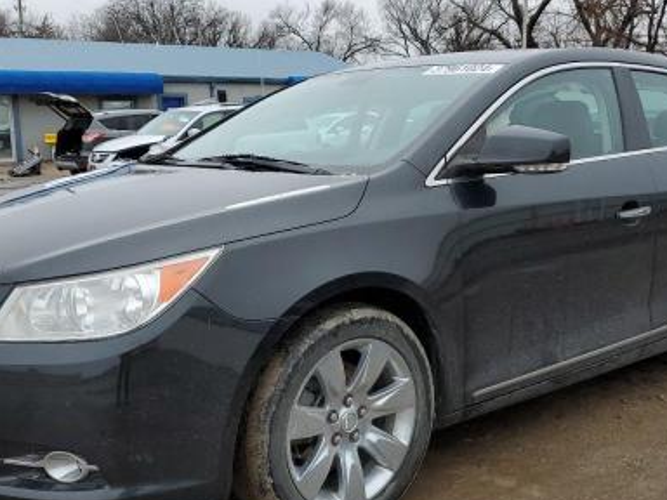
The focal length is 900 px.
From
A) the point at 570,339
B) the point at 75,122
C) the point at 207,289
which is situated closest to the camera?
the point at 207,289

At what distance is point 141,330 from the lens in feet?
7.98

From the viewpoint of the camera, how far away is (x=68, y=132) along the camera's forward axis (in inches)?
724

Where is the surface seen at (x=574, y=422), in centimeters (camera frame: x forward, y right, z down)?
(395, 107, 77)

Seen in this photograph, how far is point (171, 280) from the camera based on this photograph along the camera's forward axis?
2511mm

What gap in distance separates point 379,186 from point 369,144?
43 cm

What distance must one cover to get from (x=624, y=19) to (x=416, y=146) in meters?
40.0

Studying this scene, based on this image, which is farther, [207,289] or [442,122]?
[442,122]

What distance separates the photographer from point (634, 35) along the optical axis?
1614 inches

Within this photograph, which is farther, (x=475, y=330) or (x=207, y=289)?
(x=475, y=330)

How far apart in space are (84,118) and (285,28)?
56699 mm

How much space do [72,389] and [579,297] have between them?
2060 millimetres

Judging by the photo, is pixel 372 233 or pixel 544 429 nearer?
pixel 372 233

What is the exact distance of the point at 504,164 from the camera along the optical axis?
315 cm

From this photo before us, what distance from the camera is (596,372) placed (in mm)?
3752

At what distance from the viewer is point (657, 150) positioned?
4.00 metres

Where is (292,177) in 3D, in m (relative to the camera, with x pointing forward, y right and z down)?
(3.12, -0.14, -0.25)

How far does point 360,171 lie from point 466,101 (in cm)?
54

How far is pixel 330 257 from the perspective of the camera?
9.09 ft

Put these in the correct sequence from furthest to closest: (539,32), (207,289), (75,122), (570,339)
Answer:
(539,32) > (75,122) > (570,339) > (207,289)

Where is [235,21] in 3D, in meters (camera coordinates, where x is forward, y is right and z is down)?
(68.34, -7.36, -17.07)

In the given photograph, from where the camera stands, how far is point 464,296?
314cm

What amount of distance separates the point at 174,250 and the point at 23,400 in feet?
1.90
